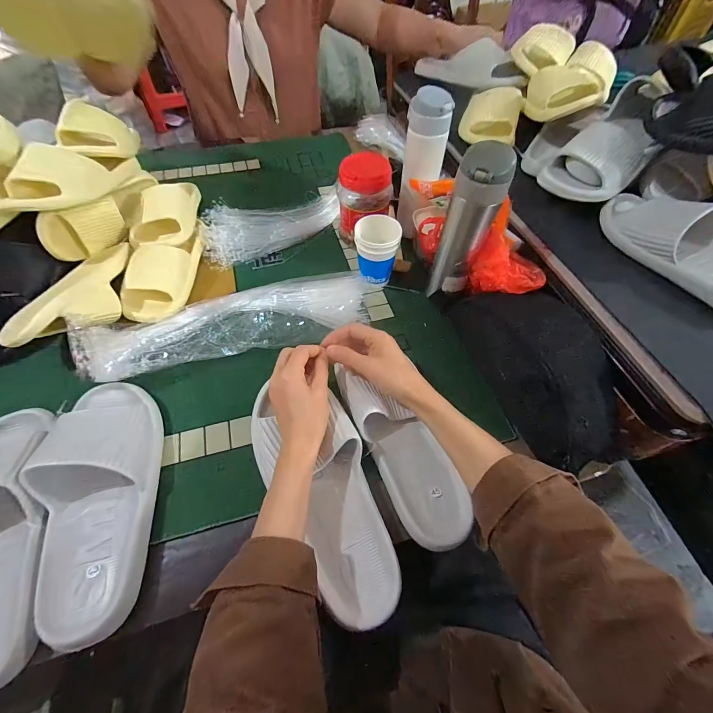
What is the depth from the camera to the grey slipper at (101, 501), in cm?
36.2
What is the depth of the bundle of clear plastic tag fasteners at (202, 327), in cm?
48.8
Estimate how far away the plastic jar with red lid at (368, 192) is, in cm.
57.9
